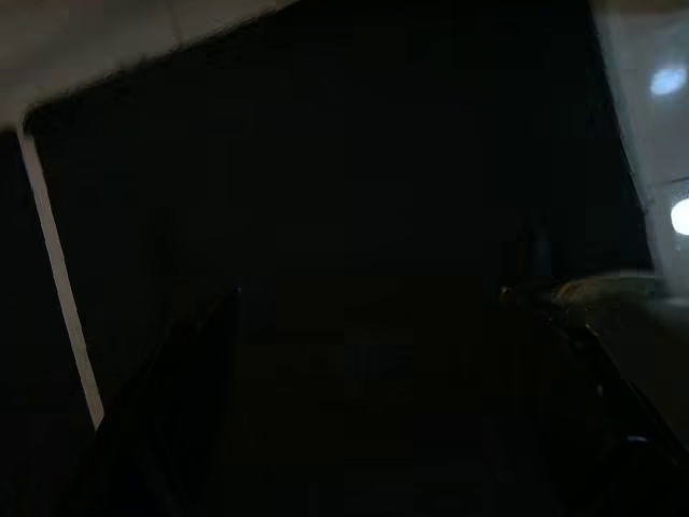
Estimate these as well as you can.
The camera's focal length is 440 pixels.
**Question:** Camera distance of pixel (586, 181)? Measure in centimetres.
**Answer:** 49.2 cm

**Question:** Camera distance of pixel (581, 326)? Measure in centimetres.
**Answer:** 8.2 cm

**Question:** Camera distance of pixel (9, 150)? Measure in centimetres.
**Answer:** 73.9 cm

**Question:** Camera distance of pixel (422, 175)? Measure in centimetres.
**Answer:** 53.2 cm

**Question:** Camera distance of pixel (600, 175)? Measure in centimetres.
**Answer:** 48.9 cm

